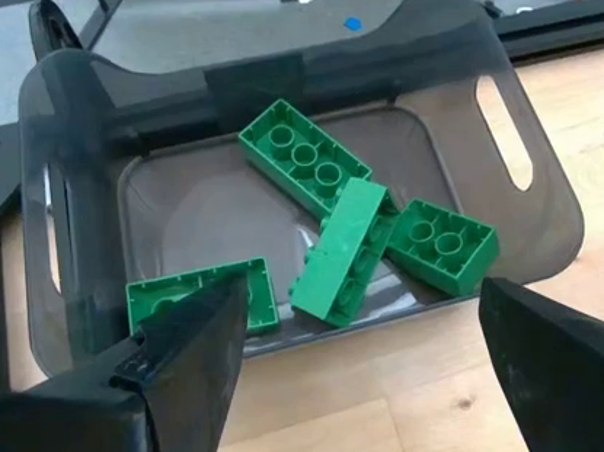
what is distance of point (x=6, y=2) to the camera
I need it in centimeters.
Approximately 136.6 cm.

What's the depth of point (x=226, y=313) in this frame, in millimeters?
Roughly 90 mm from the viewpoint.

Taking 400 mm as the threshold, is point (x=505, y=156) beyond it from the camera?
no

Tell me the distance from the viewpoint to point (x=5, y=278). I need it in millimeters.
244 mm, roughly.

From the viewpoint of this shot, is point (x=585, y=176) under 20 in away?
yes

